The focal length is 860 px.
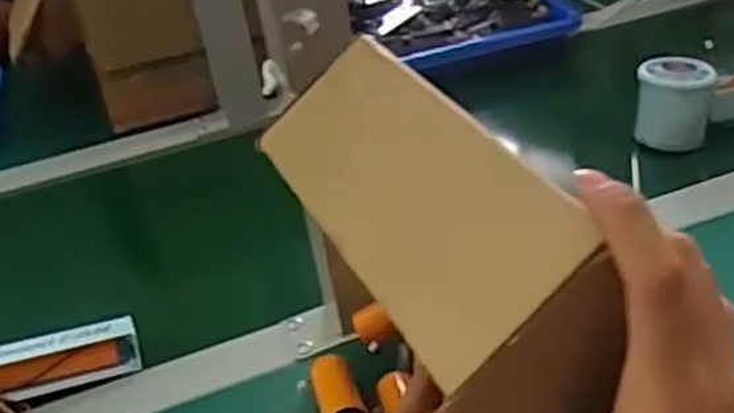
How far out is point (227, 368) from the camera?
519 mm

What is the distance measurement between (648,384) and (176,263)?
654 mm

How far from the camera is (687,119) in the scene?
0.664m

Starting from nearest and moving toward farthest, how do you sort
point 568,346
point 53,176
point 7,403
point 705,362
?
point 705,362, point 568,346, point 7,403, point 53,176

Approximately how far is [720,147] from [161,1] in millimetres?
482

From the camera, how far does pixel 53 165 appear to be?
0.795 meters

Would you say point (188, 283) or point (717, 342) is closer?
point (717, 342)

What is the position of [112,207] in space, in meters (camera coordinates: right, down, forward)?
(-0.238, 0.001, 0.823)

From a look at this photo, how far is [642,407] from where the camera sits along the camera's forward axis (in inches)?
9.77

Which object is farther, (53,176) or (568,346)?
(53,176)

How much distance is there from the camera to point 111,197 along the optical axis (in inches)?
32.25

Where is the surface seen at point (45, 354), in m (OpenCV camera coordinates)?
(-0.186, 0.086, 0.513)

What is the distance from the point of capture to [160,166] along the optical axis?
0.804 meters

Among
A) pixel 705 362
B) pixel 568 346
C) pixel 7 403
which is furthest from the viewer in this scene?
pixel 7 403

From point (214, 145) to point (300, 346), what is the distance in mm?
323

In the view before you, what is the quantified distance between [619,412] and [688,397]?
21 mm

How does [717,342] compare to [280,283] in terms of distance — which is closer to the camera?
[717,342]

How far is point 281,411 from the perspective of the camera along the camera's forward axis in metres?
0.481

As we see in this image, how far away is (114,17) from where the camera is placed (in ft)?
2.506

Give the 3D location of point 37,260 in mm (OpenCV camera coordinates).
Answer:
(-319, 52, 855)

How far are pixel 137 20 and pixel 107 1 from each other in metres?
0.029

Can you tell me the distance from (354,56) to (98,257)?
0.531m

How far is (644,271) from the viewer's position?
0.237 m
